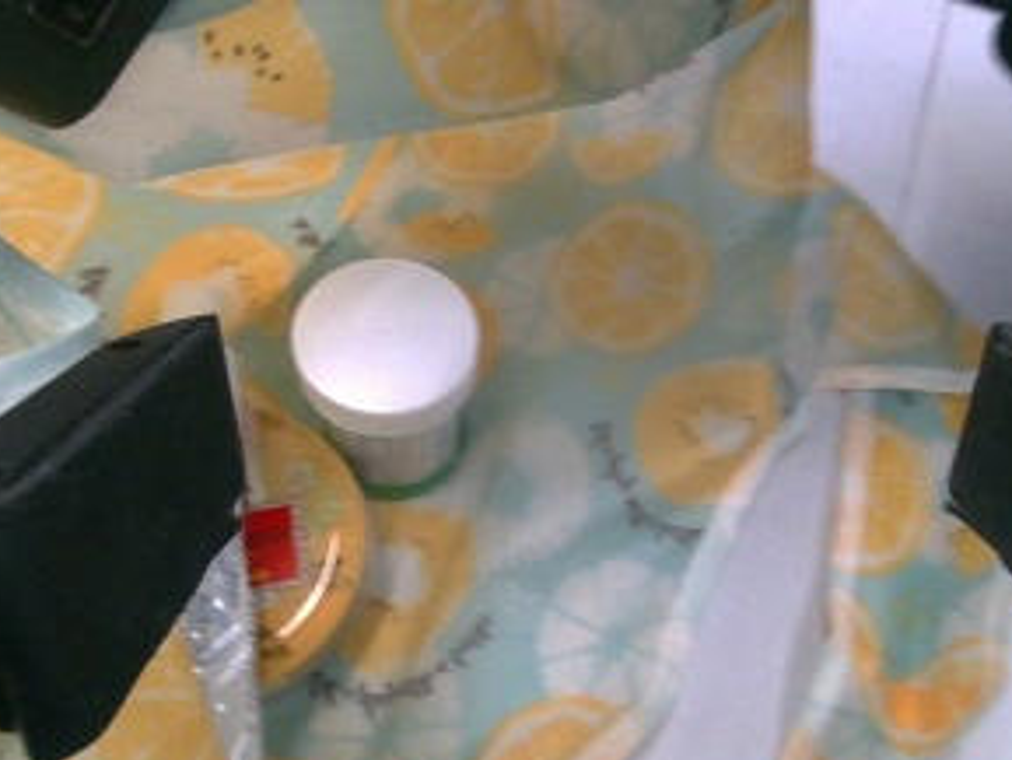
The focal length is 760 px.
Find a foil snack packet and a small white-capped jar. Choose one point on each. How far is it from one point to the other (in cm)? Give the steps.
Foil snack packet: at (225, 653), depth ≈ 15.0 cm
Small white-capped jar: at (386, 365), depth ≈ 17.4 cm
Offset in the image plane ≈ 6.4 cm
Depth offset = 17.4 − 15.0 = 2.4 cm
Distance = √(offset in the image plane² + depth offset²) = √(6.4² + 2.4²) = 6.8 cm
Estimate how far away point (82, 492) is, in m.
0.063
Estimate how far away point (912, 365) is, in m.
0.235
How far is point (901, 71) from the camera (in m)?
0.314
